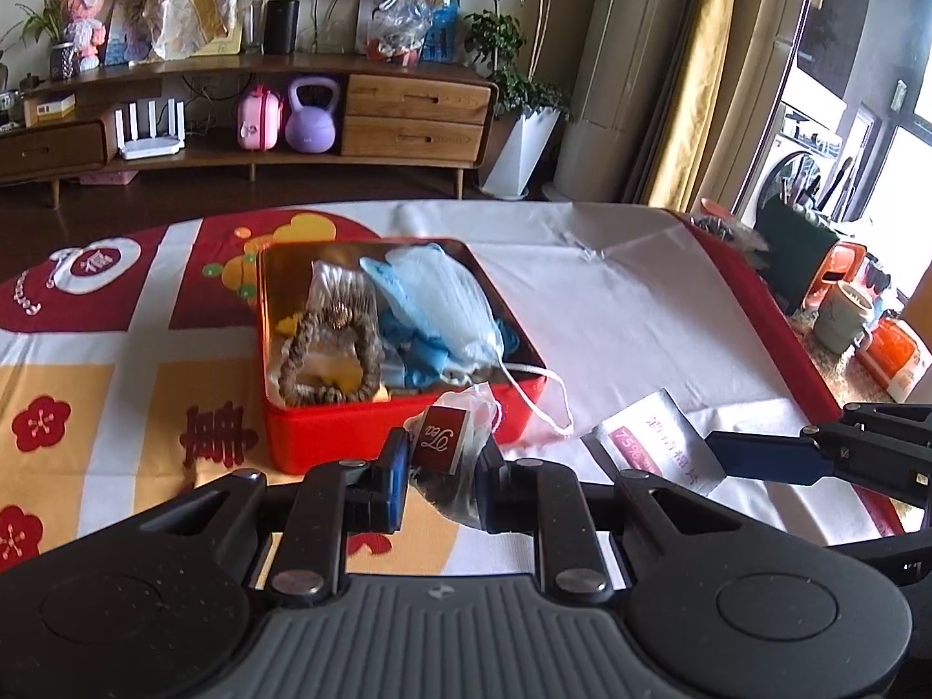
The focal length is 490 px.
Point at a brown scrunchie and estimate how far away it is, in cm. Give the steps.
Position in the image: (338, 317)
Opposite edges: (286, 356), (376, 350)
Size in the image = √((376 - 286)² + (356 - 350)²) = 90 px
Real size ≈ 5.6 cm
Distance from the camera = focal length · real size / size in the image = 490 · 5.6 / 90 = 30.5 cm
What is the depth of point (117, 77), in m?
1.156
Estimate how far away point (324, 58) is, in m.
1.478
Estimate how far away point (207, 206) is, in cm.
145.6
